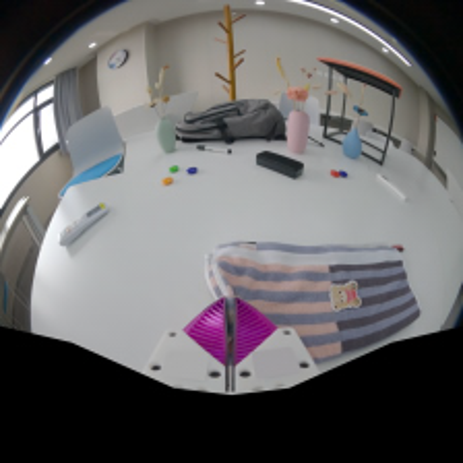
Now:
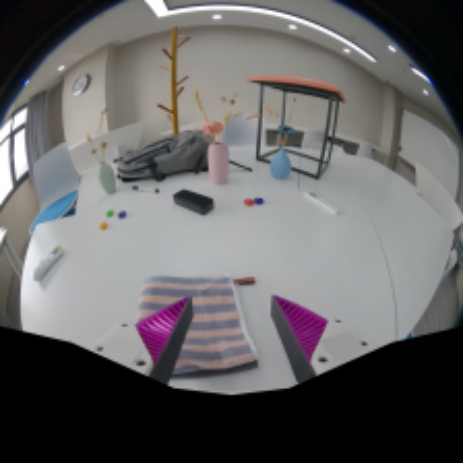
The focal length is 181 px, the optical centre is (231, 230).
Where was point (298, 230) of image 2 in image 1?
[383, 208]
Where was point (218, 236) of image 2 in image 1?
[316, 201]
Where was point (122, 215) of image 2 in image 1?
[192, 172]
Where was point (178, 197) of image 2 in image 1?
[264, 157]
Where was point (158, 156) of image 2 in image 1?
[227, 117]
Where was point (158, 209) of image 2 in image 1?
[237, 168]
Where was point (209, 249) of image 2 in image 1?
[312, 212]
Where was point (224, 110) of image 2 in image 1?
[273, 90]
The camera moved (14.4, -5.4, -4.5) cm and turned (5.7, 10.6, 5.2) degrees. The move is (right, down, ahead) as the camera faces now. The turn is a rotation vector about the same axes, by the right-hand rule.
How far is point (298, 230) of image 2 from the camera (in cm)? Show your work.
Same point in image 1: (383, 208)
Lens distortion: too large to triangulate
Estimated depth ~ 46.5 cm
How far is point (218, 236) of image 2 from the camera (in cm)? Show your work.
Same point in image 1: (316, 201)
Lens distortion: too large to triangulate
Estimated depth ~ 44.3 cm
